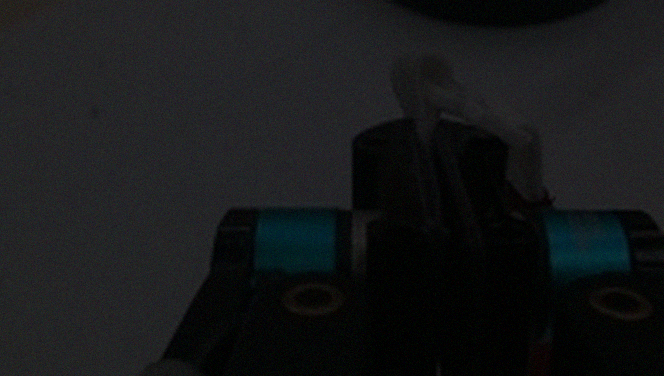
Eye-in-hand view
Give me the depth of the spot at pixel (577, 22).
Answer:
343 mm
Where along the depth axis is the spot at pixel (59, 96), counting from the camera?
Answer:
344 mm
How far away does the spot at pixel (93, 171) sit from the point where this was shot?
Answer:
312 mm
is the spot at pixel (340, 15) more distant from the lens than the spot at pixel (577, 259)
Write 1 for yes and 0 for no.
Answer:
1
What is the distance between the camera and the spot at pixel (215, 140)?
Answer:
316 mm
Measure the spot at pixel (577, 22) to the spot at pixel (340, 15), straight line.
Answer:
114 mm
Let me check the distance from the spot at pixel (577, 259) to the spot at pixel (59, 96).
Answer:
309 mm
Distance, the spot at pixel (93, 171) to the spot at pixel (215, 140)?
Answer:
52 mm
